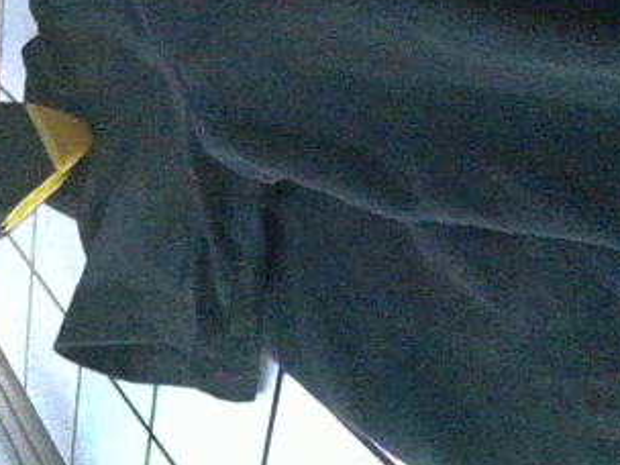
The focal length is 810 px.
pixel <3, 200> depth (from camera) (centimetres) = 38.9
pixel <80, 266> depth (from camera) (centimetres) = 49.1
pixel <31, 423> depth (from camera) (centimetres) = 59.0
pixel <331, 313> depth (from camera) (centimetres) = 27.3
pixel <523, 54> depth (from camera) (centimetres) = 20.1
pixel <351, 52> depth (from camera) (centimetres) = 25.6
pixel <170, 251> range from camera (centimetres) = 35.4
point-to-point distance pixel <31, 423>–pixel <523, 54> (centimetres) = 49.5
